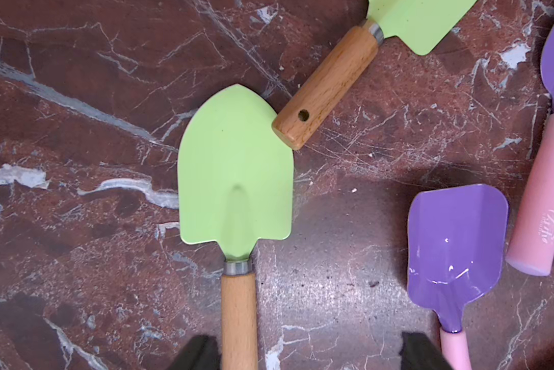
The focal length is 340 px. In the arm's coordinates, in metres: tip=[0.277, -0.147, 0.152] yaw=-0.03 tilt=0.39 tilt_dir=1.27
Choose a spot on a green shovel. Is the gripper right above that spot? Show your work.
Green shovel: pixel (236, 182)
Where the gripper would land: (285, 217)
Gap right in the picture ~ -0.032 m
Gap up in the picture ~ 0.023 m
Picture right, in the arm's axes = (cos(yaw), sin(yaw)) = (cos(-0.03), sin(-0.03)) = (1.000, -0.030)
Picture up, in the arm's axes = (-sin(yaw), cos(yaw)) = (0.030, 1.000)
Move = gap right * picture right + gap up * picture up = -0.032 * (1.000, -0.030) + 0.023 * (0.030, 1.000) = (-0.031, 0.024) m
Target = tip + move = (0.277, -0.147) + (-0.031, 0.024) = (0.246, -0.123) m
Length of the move = sqrt((-0.031)**2 + 0.024**2) = 0.039 m
Lined up (within 0.02 m)? 0.039 >= 0.02, so no
